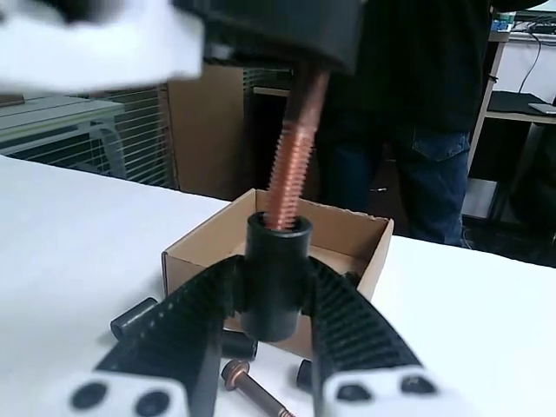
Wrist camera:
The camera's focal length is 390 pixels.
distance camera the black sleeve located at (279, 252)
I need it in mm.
Somewhere near 121 millimeters.
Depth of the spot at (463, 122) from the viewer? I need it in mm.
870 millimeters, roughly.
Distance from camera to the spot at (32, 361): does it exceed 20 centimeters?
yep
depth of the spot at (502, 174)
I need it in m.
The camera is 1.862 meters from the spot at (502, 174).
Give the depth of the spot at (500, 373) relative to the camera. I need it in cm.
30.8 centimeters from the camera.
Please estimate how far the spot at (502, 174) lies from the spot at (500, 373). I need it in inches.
~70.8 inches
